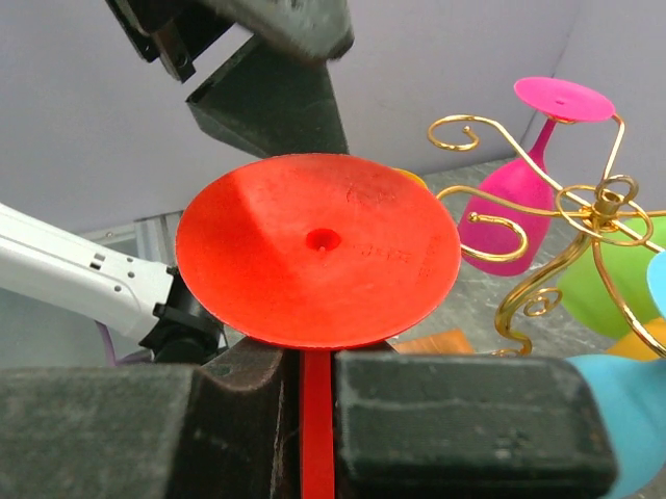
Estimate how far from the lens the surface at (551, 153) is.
Approximately 863 mm

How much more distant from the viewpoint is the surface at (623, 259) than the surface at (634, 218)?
Approximately 60 mm

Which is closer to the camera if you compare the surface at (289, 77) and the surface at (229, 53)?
The surface at (289, 77)

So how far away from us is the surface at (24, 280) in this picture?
Approximately 328 mm

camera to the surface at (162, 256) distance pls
Approximately 611 mm

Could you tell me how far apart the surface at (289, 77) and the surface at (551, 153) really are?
Approximately 852 mm

